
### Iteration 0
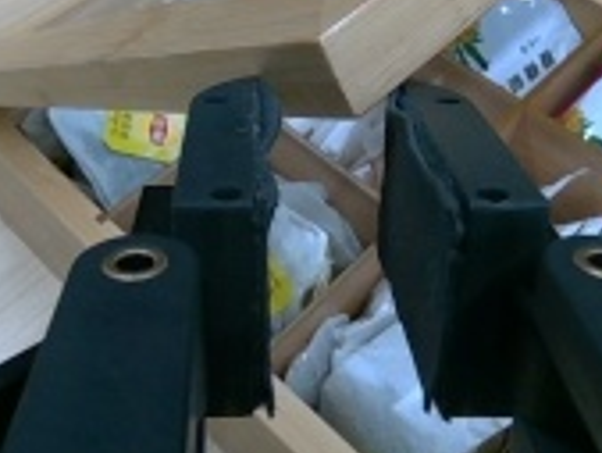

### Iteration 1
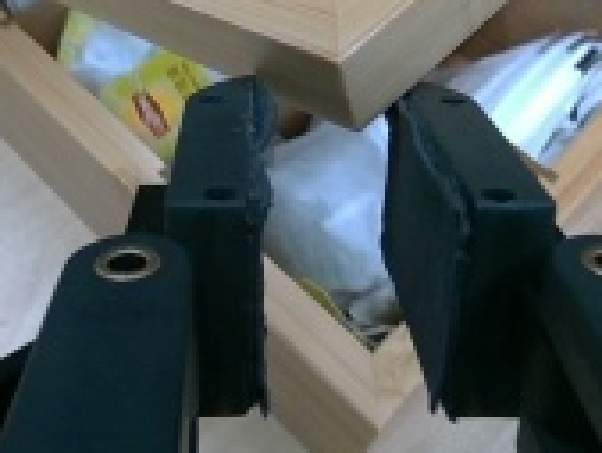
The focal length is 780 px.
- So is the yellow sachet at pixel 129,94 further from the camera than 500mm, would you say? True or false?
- False.
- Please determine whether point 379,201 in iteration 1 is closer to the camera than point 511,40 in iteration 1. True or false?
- True.
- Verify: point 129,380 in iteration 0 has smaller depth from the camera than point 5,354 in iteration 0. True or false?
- True.
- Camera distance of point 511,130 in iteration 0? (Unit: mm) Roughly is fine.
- Along the camera's viewing axis, point 511,130 in iteration 0 is 281mm out.
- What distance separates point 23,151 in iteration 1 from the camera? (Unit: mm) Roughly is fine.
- The depth of point 23,151 in iteration 1 is 268mm.
